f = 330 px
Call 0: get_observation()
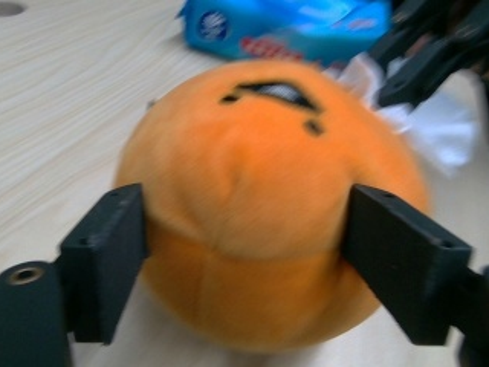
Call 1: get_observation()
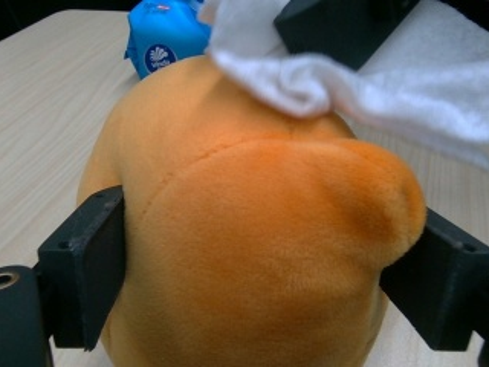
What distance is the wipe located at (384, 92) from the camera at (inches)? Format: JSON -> {"value_in": 2.9}
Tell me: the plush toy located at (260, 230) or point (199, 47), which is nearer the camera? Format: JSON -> {"value": "plush toy located at (260, 230)"}
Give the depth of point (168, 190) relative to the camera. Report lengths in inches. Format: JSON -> {"value_in": 2.6}
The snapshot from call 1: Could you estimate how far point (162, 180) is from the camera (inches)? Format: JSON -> {"value_in": 2.6}
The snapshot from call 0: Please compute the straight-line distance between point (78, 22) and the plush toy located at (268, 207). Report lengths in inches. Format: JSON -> {"value_in": 15.1}
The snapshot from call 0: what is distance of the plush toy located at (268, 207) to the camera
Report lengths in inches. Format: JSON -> {"value_in": 3.1}
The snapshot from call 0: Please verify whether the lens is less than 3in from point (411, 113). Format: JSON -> {"value": false}
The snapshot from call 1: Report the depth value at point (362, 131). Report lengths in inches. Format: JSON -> {"value_in": 10.3}
